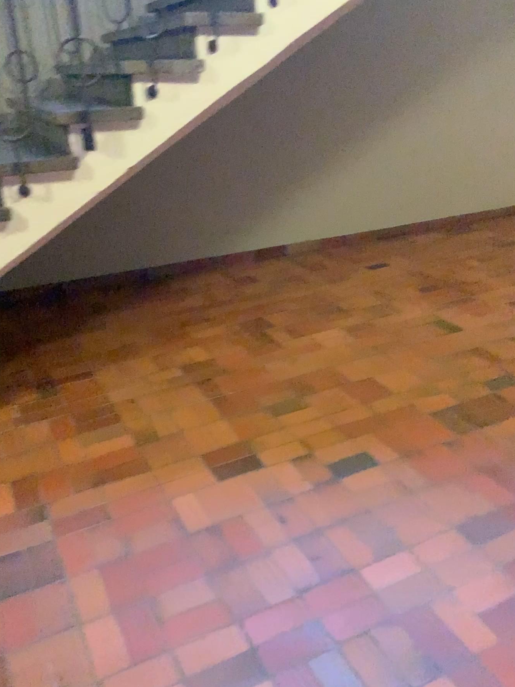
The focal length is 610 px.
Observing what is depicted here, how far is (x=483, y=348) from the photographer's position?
3.34 metres

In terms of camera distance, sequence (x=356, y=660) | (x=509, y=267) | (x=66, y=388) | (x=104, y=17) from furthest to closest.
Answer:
(x=509, y=267), (x=104, y=17), (x=66, y=388), (x=356, y=660)

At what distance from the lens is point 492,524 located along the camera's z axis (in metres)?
2.09

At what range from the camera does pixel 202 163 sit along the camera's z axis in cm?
454

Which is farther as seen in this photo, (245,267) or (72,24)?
(245,267)

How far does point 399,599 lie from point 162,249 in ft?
11.2

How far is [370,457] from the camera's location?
2.48m

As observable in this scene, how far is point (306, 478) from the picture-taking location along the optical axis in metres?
2.37

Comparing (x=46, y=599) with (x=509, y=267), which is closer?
(x=46, y=599)

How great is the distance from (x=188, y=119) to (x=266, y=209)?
226 centimetres

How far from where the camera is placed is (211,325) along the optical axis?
3768mm

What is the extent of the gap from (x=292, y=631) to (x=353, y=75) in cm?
415

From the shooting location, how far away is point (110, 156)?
2.55 m

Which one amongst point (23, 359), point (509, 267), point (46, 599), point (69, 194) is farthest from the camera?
point (509, 267)

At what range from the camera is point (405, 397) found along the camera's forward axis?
2907mm

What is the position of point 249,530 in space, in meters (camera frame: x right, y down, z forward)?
(-0.03, 0.64, 2.11)

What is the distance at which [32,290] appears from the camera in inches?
170

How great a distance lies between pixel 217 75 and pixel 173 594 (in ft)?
6.78

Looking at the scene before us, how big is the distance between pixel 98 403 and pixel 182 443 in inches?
22.3

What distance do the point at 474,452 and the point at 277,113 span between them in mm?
3140

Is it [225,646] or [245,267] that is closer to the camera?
[225,646]

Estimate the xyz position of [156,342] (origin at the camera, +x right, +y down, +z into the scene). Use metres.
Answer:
(-0.59, -0.01, 3.56)

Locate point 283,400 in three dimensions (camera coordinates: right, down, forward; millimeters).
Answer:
(124, 269, 2915)
